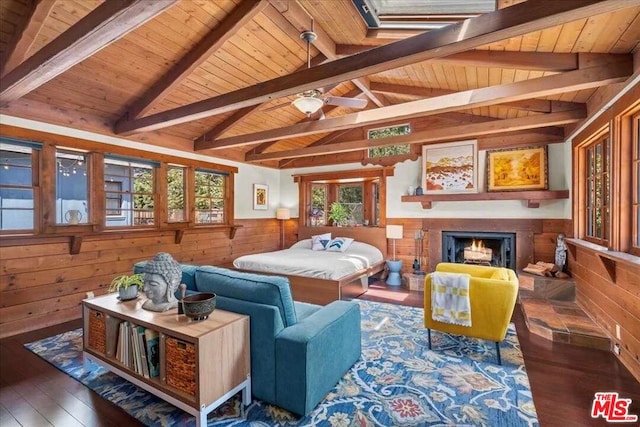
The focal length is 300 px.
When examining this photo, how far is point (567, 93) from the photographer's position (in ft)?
11.2

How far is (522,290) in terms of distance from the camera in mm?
4254

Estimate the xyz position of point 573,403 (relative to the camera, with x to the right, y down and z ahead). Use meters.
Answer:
(1.79, 1.34, 2.12)

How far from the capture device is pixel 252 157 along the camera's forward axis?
6.20 m

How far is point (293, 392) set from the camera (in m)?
1.98

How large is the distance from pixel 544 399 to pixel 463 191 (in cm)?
346

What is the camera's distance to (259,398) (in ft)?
7.04

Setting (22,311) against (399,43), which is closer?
(399,43)

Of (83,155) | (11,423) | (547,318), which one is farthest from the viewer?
(83,155)

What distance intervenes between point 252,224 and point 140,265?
361 centimetres

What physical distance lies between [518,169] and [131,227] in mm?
5974

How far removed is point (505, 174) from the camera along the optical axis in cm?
484

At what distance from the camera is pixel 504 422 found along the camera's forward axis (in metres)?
1.94

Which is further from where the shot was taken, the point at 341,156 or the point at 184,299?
the point at 341,156

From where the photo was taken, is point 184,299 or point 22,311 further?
point 22,311

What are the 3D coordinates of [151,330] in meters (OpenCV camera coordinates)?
(-1.16, 0.81, 2.07)

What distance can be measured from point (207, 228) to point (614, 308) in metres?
5.47

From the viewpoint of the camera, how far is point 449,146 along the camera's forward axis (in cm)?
520

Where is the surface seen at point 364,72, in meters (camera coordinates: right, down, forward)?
(0.35, -1.12, 2.38)

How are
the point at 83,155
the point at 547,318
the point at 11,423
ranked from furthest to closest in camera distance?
the point at 83,155, the point at 547,318, the point at 11,423

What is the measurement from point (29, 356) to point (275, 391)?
2.59 meters

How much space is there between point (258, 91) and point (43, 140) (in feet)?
8.86

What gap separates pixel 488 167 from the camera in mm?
4996
